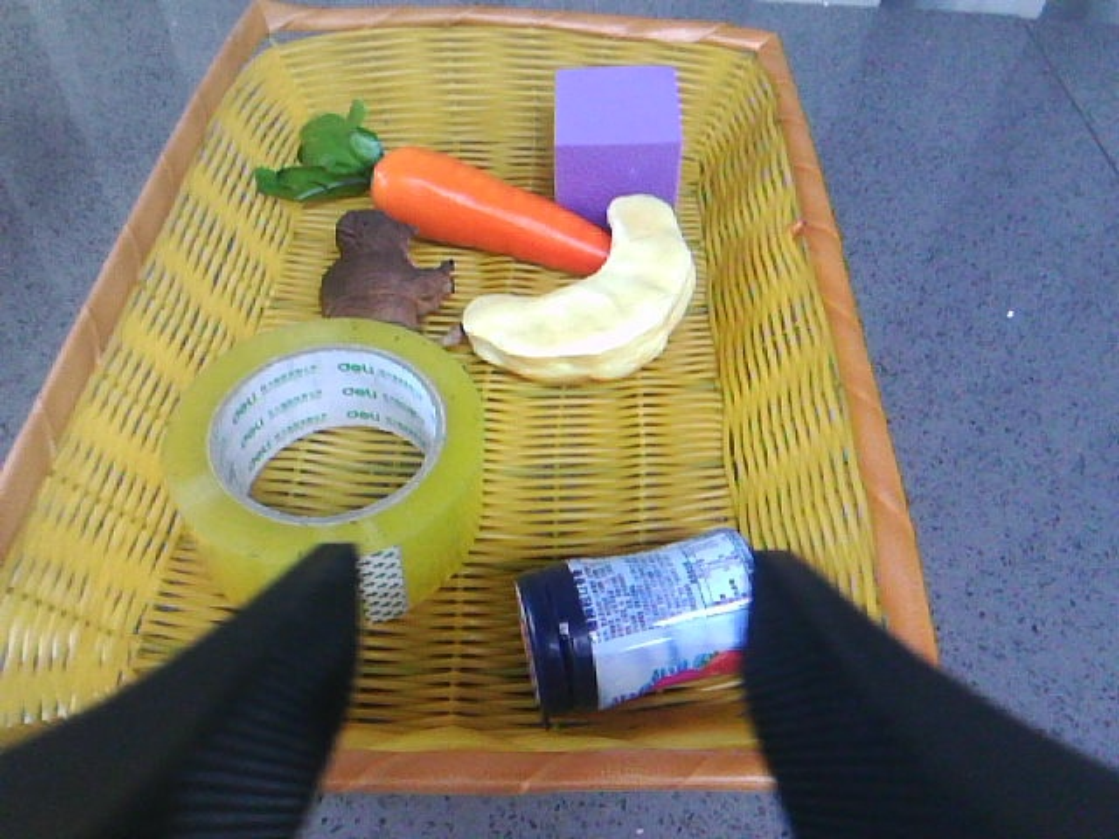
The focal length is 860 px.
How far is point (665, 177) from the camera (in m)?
0.404
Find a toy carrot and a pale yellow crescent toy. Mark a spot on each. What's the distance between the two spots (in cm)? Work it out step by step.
Toy carrot: at (481, 205), depth ~ 40.6 cm
Pale yellow crescent toy: at (595, 303), depth ~ 36.5 cm
Gap in the image plane ~ 7.2 cm
Depth gap = 40.6 - 36.5 = 4.1 cm
Straight-line distance = sqrt(gap in the image plane**2 + depth gap**2) = sqrt(7.2**2 + 4.1**2) = 8.3 cm
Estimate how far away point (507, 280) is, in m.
0.416
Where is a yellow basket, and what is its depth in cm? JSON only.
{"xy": [822, 367], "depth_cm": 32.8}
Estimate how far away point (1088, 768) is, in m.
0.068
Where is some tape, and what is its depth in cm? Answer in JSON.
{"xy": [327, 465], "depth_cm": 35.2}
